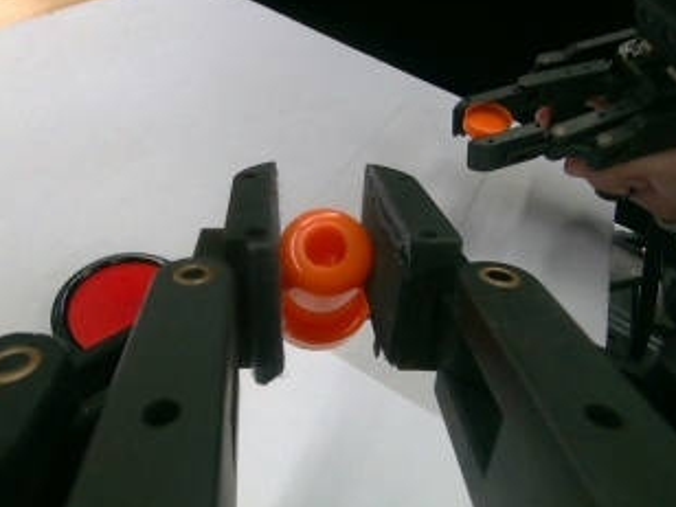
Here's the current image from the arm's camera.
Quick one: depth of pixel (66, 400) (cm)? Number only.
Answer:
5.7
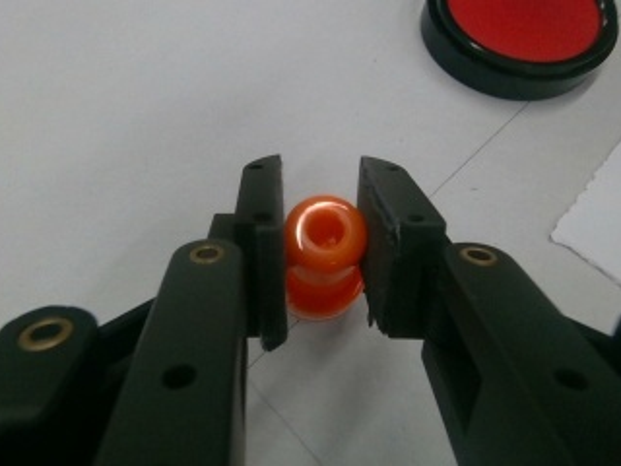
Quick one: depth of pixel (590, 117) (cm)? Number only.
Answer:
15.5
